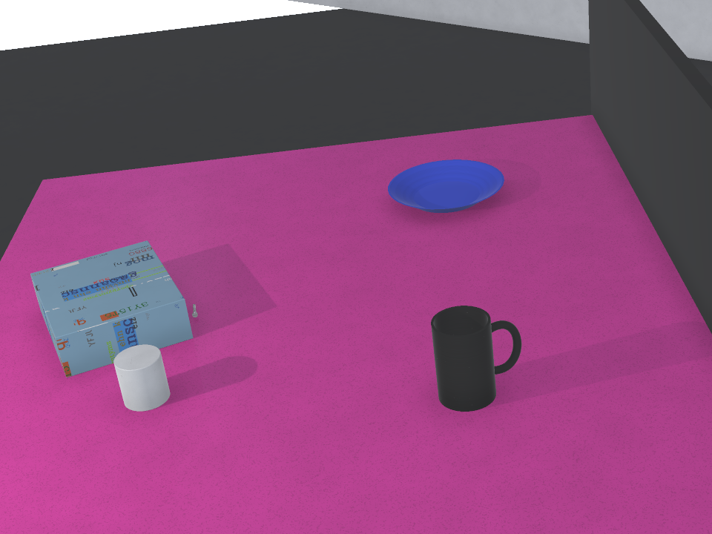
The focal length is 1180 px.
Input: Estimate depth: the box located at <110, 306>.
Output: 1.56 m
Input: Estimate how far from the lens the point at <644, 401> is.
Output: 1.34 m
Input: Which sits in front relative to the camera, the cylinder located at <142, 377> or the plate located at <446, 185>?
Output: the cylinder
